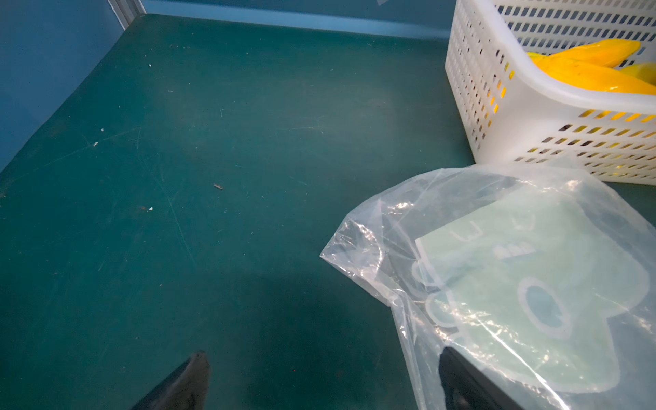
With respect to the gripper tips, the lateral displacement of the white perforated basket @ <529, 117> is 148 mm to the right.
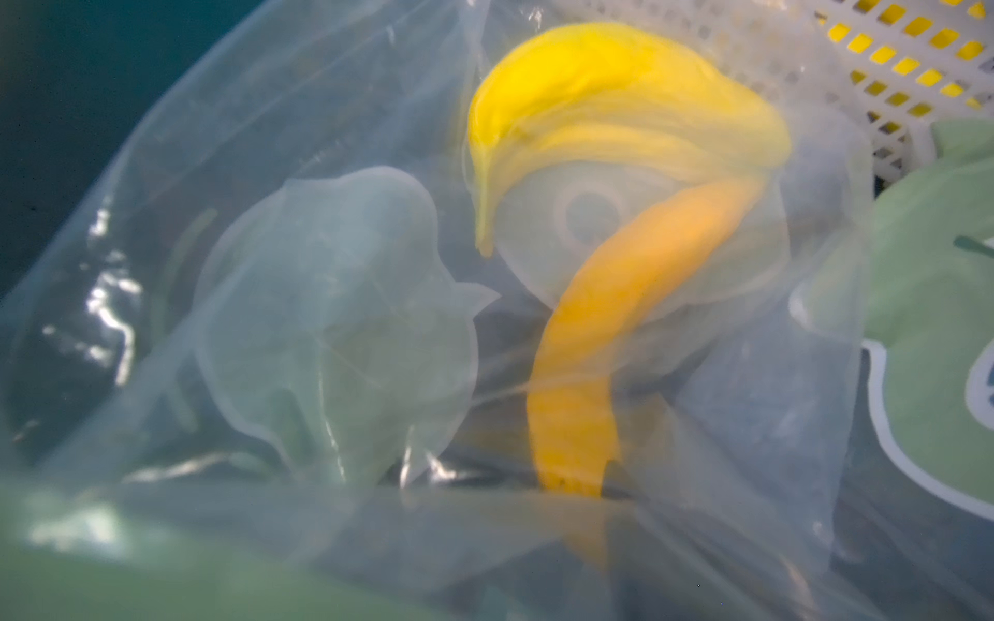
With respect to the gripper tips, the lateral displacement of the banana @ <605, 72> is 50 mm to the right.
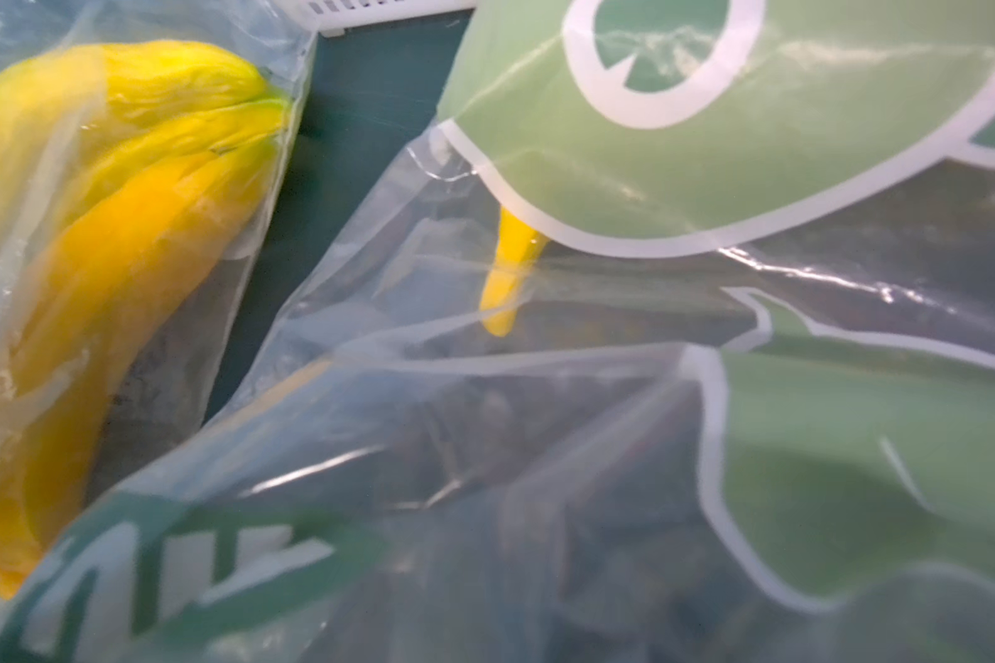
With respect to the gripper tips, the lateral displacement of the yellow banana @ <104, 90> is 158 mm to the left.
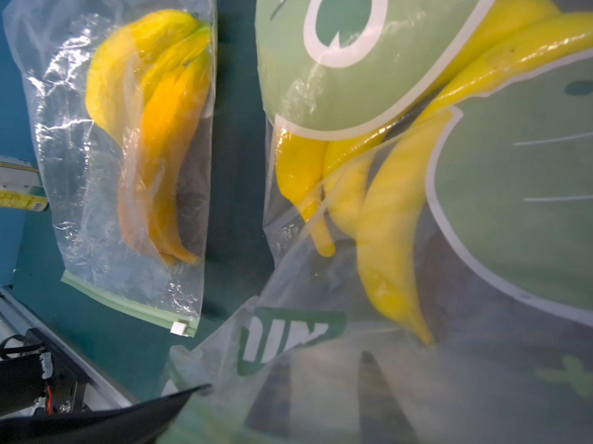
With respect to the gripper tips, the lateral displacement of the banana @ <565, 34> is 103 mm to the right.
